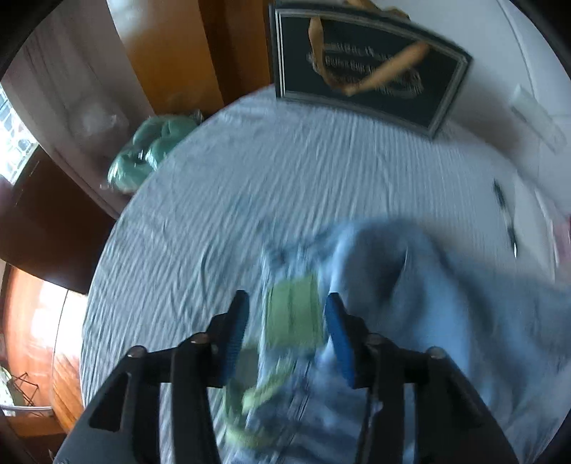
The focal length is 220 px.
The estimated distance from the spot at (253, 158) to the light blue garment seen at (428, 286) is 25 cm.
Measured from the camera, the light blue garment seen at (428, 286) is 18 cm away.
As for the striped bed sheet seen at (250, 178) and the spot at (235, 65), the farther away is the spot at (235, 65).
The distance between the lens and the spot at (370, 291) is 18 cm.
Seen from the camera, the spot at (115, 295) lies at a depth of 21 cm.
The camera is separated from the dark bag seen at (368, 68) by 21 cm.
